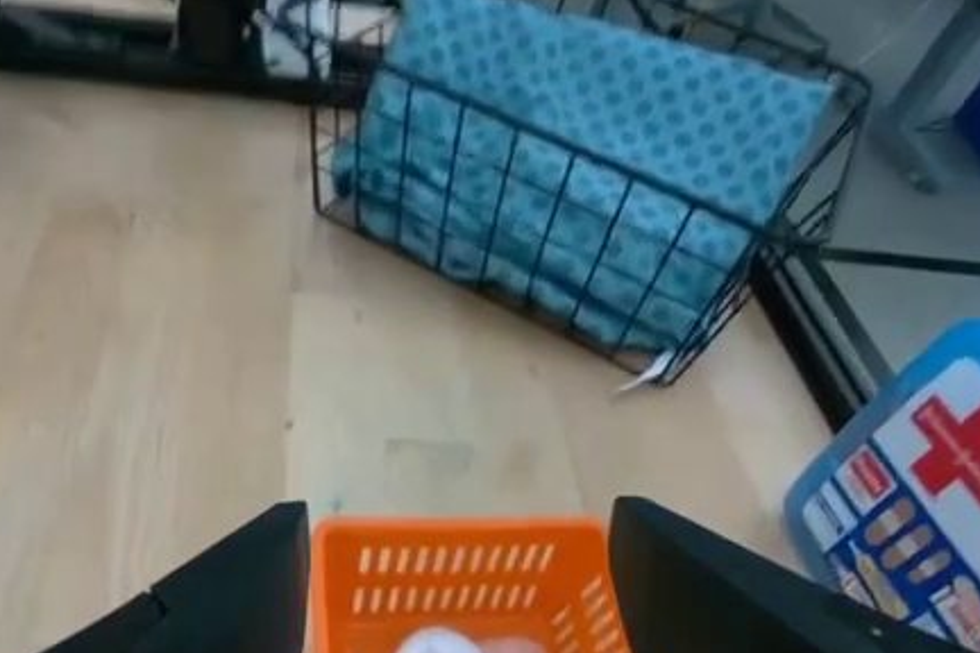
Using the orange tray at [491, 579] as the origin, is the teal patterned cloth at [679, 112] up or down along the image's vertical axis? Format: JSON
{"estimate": "up"}
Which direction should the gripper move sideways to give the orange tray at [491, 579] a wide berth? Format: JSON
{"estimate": "left"}
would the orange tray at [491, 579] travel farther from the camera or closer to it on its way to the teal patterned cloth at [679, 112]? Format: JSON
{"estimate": "farther"}
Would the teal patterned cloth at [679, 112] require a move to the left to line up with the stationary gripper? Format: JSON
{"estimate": true}
